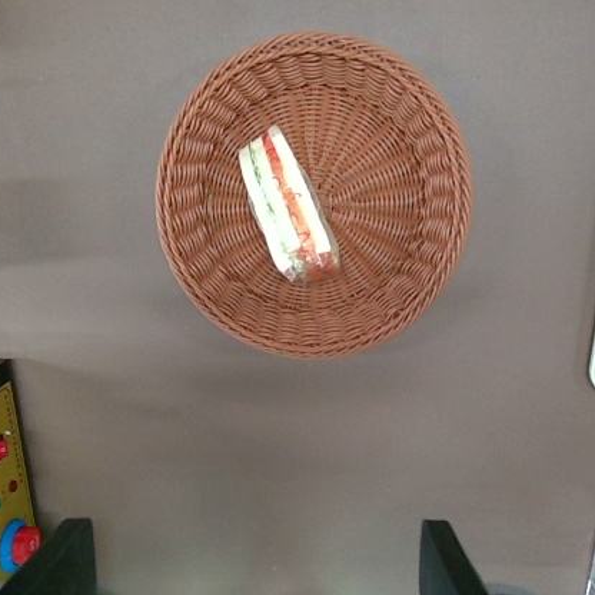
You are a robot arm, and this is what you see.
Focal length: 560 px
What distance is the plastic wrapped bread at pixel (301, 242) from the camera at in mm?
459 millimeters
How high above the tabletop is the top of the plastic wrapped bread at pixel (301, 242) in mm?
129 millimeters
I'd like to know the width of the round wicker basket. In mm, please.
289 millimeters
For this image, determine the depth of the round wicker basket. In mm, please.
537 millimeters
